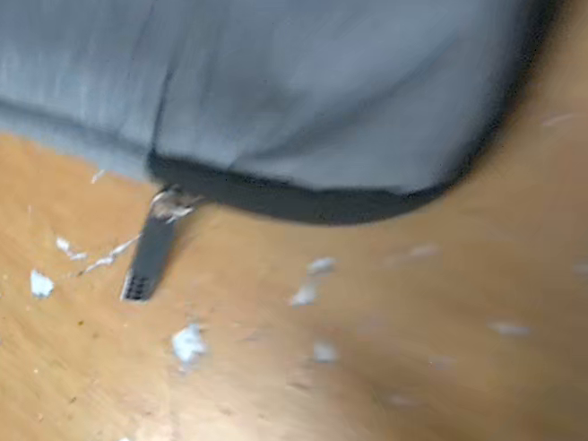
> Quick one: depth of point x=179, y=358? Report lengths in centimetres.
I'd say 15.3 cm.
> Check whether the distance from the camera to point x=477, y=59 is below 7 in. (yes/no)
Yes.
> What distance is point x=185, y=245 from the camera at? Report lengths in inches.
Maybe 6.0 in.
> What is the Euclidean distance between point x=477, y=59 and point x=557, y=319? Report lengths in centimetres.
roughly 5.3 cm
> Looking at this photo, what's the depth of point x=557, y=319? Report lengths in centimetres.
It's roughly 13.3 cm from the lens.
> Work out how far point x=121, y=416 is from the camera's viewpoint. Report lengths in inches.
6.2 in from the camera.
